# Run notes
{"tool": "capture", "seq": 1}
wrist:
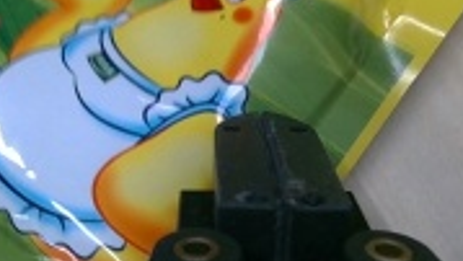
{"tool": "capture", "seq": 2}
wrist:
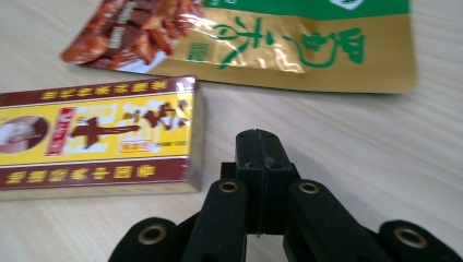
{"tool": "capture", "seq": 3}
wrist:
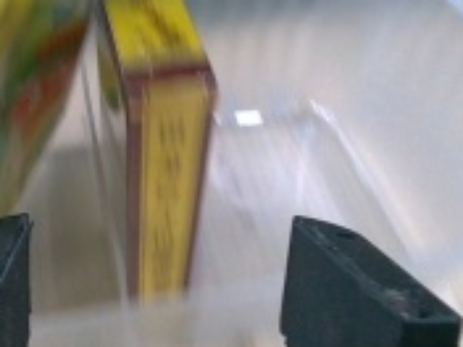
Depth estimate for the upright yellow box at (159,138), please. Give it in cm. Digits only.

15.4

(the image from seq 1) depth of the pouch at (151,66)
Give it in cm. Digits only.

12.0

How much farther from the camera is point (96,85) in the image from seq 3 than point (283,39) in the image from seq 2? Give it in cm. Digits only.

10.8

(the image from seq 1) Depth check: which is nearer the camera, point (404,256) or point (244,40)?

point (404,256)

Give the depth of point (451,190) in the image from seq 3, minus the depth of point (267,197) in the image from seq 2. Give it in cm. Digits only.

18.0

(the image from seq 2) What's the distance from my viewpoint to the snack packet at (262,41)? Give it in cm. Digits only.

15.4

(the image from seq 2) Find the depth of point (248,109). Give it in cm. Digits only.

14.0

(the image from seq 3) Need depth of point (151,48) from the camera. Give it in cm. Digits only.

15.2

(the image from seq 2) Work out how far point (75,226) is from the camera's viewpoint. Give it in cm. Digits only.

12.4

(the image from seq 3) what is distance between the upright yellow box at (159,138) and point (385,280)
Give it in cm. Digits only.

8.3

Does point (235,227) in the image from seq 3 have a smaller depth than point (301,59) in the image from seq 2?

no

